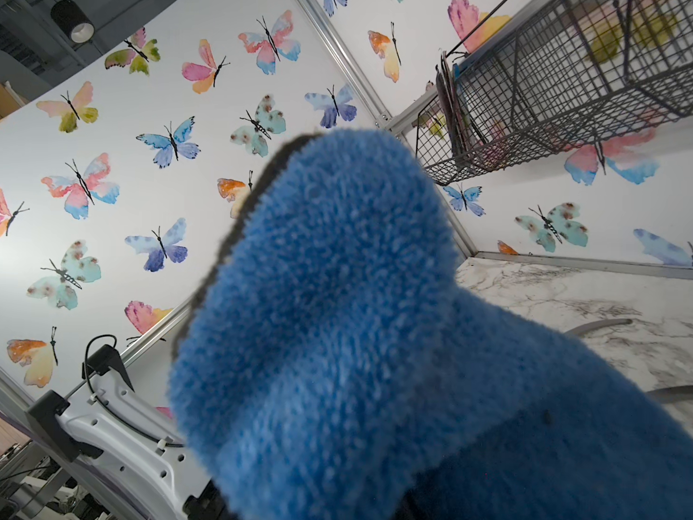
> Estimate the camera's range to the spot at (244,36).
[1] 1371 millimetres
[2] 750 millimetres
2
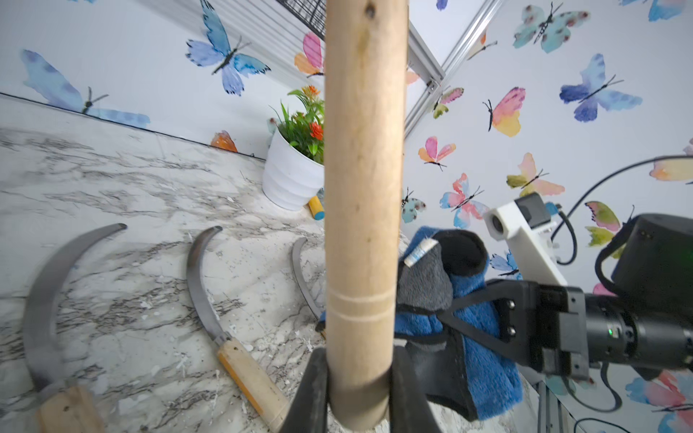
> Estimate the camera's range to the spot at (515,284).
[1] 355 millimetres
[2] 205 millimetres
2
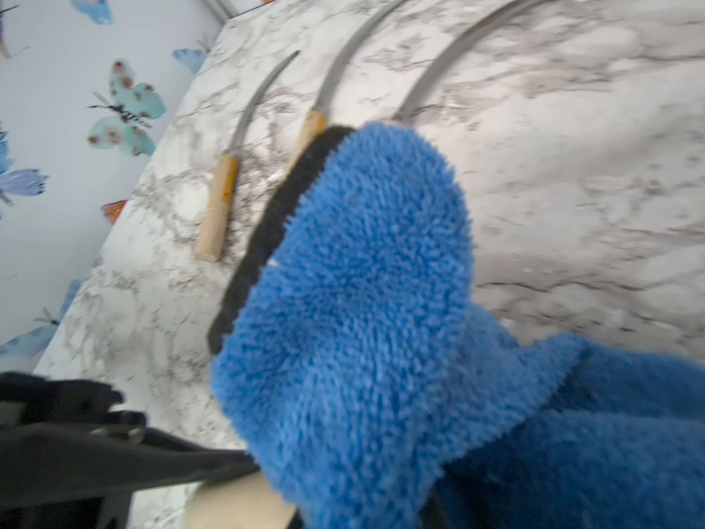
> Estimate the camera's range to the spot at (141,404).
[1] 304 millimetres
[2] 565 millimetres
1
